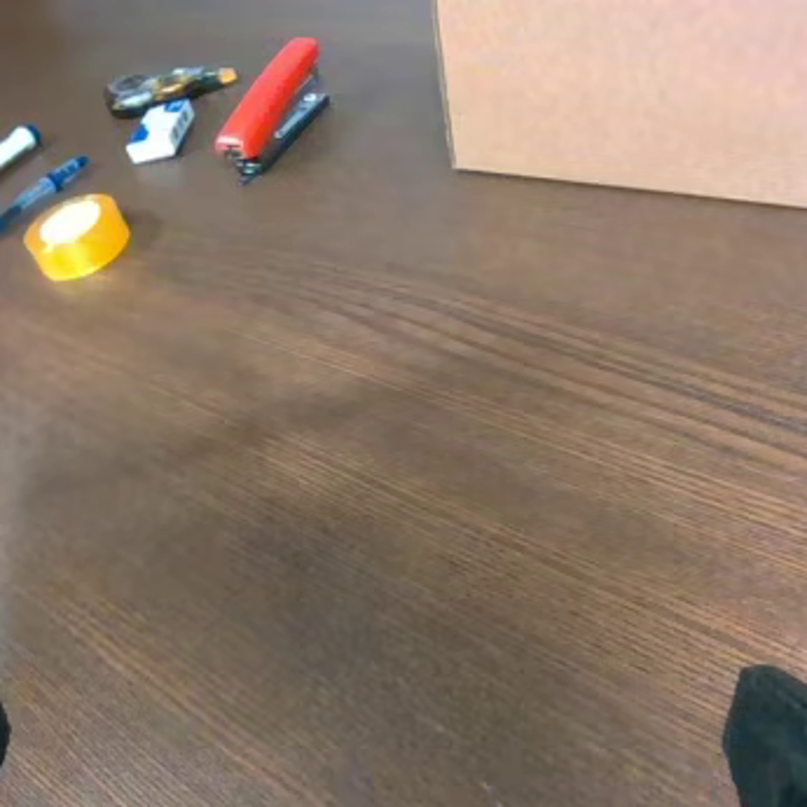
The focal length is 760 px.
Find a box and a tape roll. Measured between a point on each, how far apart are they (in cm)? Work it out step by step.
Box: pixel (705, 97), depth ≈ 32.2 cm
Tape roll: pixel (80, 232), depth ≈ 41.7 cm
Difference in the image plane ≈ 30.4 cm
Depth difference = 41.7 - 32.2 = 9.5 cm
Distance = sqrt(difference in the image plane^2 + depth difference^2) = sqrt(30.4^2 + 9.5^2) = 31.8 cm
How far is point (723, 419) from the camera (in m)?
0.269
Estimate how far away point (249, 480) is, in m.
0.298
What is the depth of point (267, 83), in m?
0.457
